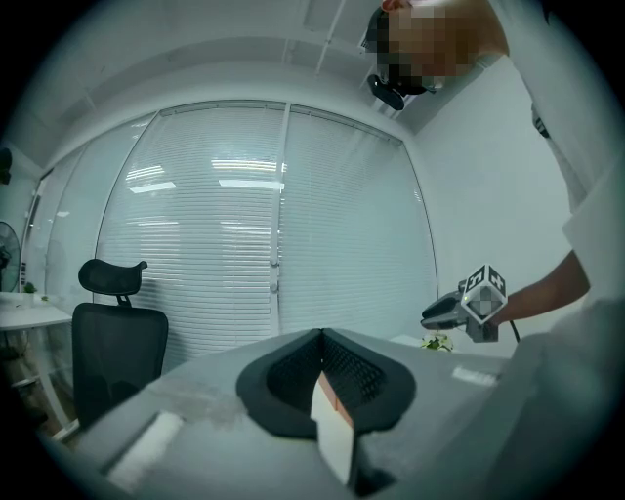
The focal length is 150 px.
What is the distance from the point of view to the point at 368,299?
2.268 feet

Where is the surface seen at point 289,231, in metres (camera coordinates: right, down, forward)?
(-0.110, -0.083, 0.650)

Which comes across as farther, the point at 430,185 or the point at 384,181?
the point at 430,185

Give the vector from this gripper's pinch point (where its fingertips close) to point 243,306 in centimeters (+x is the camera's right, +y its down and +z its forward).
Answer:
(-29.9, 17.7, 44.4)

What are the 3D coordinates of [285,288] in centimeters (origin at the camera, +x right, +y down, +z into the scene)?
(-12.1, 16.2, 60.9)

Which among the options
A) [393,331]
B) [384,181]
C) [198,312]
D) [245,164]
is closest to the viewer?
[198,312]

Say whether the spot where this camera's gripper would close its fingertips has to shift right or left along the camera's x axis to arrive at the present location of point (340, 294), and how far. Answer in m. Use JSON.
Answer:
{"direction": "right", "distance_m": 0.114}

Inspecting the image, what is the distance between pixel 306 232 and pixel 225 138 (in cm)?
71.5

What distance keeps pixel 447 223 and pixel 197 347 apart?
1.636 m

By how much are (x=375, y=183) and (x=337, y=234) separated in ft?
1.457

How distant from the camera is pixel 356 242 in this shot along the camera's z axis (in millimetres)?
722

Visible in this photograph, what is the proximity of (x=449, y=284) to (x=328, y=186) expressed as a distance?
3.394 feet

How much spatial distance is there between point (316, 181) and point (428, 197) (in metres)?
0.873

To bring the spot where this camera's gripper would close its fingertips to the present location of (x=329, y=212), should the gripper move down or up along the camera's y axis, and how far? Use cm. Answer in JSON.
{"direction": "up", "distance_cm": 24.2}

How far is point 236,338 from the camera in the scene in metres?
0.525

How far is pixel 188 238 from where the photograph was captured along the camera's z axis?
1.731 ft

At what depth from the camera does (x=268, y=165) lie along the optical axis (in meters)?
0.667

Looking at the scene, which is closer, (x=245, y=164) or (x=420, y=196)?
(x=245, y=164)

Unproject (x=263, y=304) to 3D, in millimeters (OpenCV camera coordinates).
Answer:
(-211, 223, 574)

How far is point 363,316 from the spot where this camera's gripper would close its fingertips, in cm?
66.9

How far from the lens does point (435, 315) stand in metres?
0.265

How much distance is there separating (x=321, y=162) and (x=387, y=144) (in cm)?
65.3

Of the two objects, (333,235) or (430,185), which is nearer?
(333,235)

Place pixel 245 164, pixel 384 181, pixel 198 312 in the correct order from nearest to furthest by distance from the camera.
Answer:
pixel 198 312 → pixel 245 164 → pixel 384 181

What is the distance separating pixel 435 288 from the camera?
0.825 metres

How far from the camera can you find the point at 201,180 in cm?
57.2

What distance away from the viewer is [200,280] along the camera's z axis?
1.713 feet
